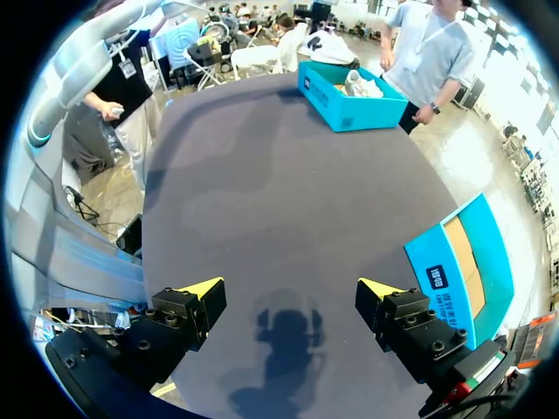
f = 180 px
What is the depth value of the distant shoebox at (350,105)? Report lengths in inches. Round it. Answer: From the viewpoint of this photo, the distant shoebox at (350,105) is 18 inches away.
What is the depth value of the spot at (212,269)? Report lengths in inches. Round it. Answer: From the viewpoint of this photo, the spot at (212,269) is 14 inches away.
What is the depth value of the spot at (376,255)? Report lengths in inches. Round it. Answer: From the viewpoint of this photo, the spot at (376,255) is 15 inches away.
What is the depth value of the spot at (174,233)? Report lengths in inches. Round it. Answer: From the viewpoint of this photo, the spot at (174,233) is 15 inches away.
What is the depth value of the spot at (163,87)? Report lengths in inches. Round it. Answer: From the viewpoint of this photo, the spot at (163,87) is 95 inches away.
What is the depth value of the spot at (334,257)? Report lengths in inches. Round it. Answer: From the viewpoint of this photo, the spot at (334,257) is 15 inches away.
